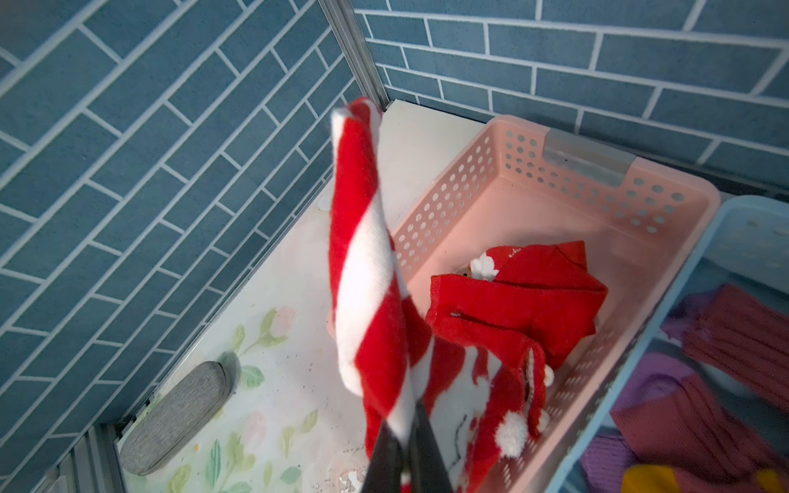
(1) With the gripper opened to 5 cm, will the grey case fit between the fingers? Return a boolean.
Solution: false
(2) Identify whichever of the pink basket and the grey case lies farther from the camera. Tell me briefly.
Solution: The grey case, by depth.
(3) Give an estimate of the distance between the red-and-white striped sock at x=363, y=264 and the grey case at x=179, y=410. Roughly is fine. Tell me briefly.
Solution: Straight line: 44 cm.
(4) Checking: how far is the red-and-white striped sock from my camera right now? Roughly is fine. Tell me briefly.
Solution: Depth: 7 cm.
